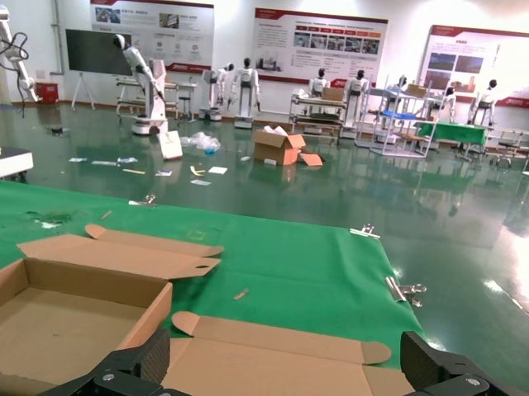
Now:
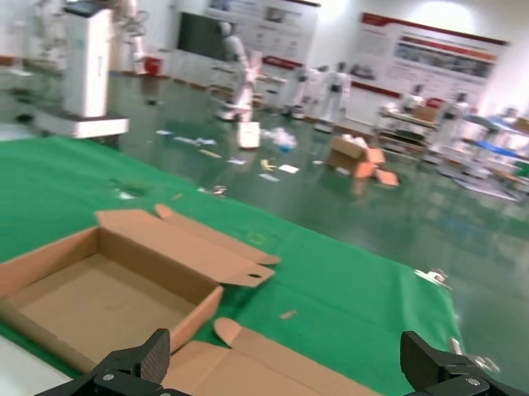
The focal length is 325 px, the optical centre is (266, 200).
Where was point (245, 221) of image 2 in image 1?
[182, 222]
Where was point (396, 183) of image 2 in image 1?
[320, 163]
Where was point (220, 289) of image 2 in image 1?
[169, 285]
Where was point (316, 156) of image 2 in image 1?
[242, 153]
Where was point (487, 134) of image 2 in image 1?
[388, 103]
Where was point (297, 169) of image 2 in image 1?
[226, 169]
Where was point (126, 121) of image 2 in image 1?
[30, 155]
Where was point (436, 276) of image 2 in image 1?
[365, 230]
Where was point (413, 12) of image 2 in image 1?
[302, 2]
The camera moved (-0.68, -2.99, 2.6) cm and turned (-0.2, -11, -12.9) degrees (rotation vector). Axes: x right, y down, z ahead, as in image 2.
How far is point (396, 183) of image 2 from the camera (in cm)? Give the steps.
Same point in image 1: (320, 163)
Lens distortion: small
Without the rotation = (320, 163) rotated by (0.2, 11, 12.9) degrees = (394, 181)
Disparity in x = 394 - 396 = -2 px, too small to triangulate
Depth ≈ 472.4 cm
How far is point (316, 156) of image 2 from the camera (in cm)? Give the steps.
Same point in image 1: (242, 153)
Lens distortion: small
Without the rotation = (242, 153) rotated by (0.2, 11, 12.9) degrees = (315, 154)
Disparity in y = 154 - 156 = -2 px, too small to triangulate
Depth ≈ 501.8 cm
